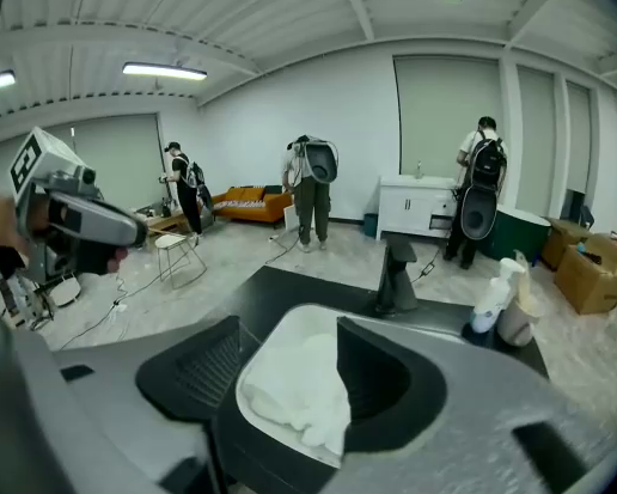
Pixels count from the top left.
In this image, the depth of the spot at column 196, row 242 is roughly 2.640 meters.
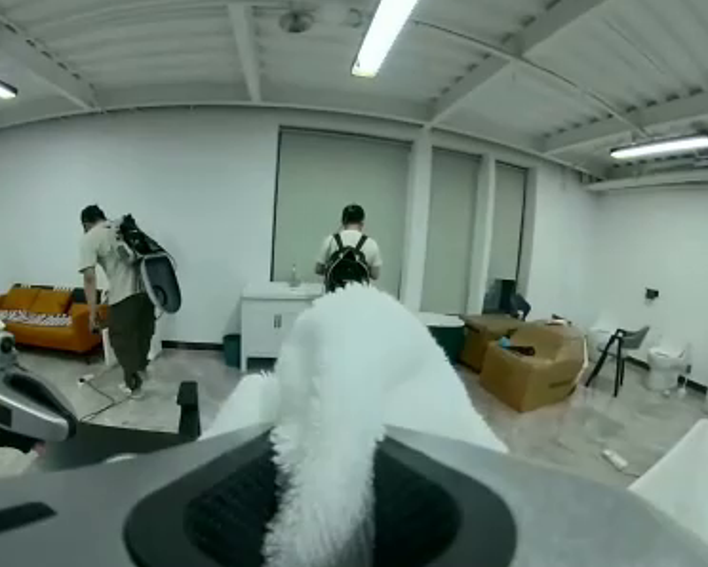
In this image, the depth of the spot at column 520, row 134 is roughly 3.188 meters.
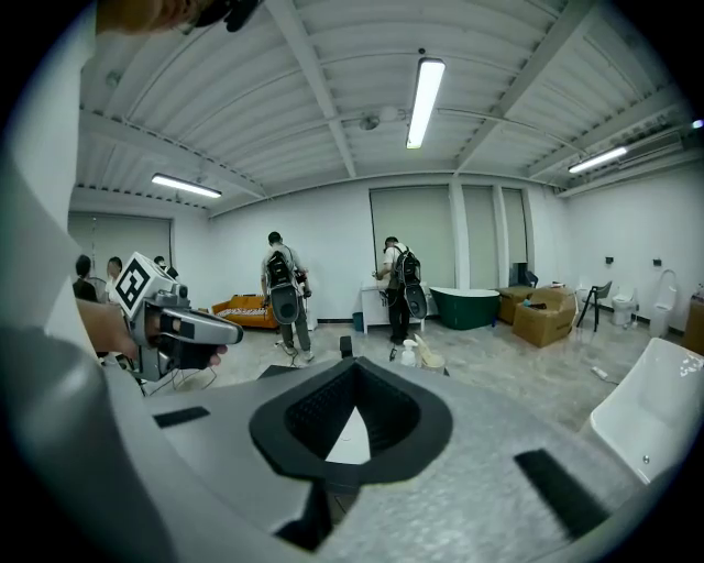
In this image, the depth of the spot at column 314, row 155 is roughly 2.177 meters.
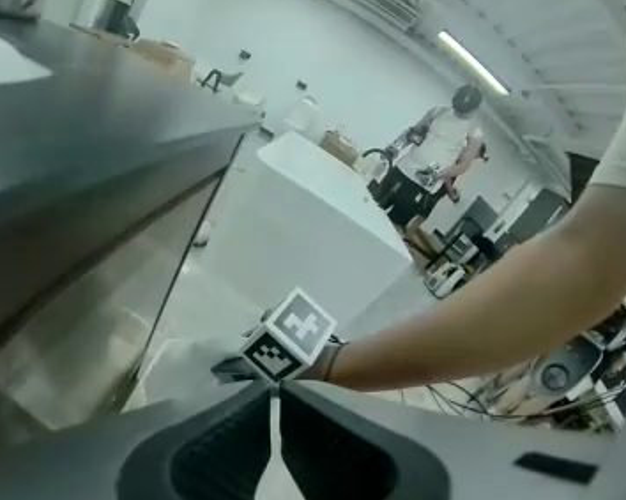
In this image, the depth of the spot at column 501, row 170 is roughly 4.420 meters.
